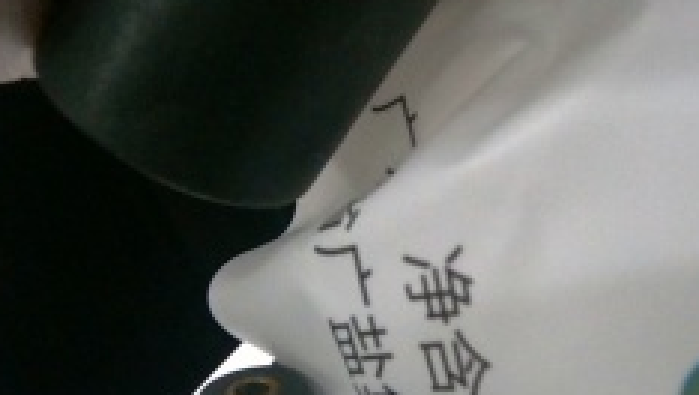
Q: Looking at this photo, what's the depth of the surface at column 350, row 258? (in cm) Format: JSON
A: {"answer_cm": 7.7}
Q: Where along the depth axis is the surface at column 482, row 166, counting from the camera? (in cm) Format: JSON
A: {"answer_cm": 6.4}
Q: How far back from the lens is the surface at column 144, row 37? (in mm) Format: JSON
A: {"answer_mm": 62}
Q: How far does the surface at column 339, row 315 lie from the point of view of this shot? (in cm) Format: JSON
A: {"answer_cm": 7.9}
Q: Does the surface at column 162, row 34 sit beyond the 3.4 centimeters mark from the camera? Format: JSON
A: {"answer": true}
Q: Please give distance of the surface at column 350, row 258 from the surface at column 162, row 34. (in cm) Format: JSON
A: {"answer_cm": 3.1}
